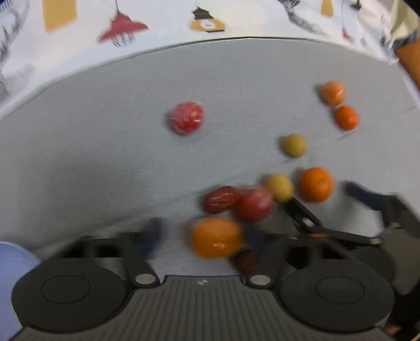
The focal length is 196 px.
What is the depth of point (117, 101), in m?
0.19
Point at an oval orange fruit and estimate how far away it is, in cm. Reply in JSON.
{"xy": [216, 237], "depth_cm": 14.2}
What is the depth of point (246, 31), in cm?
25.9
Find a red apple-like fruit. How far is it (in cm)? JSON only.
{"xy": [255, 203], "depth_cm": 16.0}
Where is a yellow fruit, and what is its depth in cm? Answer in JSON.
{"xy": [279, 187], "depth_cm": 17.4}
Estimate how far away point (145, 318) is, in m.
0.04
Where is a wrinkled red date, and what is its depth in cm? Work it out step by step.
Location: (219, 200)
Edge pixels: (202, 207), (239, 192)
Apparent span = √((239 - 202)² + (207 - 192)²) = 40 px
Actual span ≈ 3.6 cm
Distance = focal length × actual span / apparent span = 196 × 3.6 / 40 = 17.6 cm
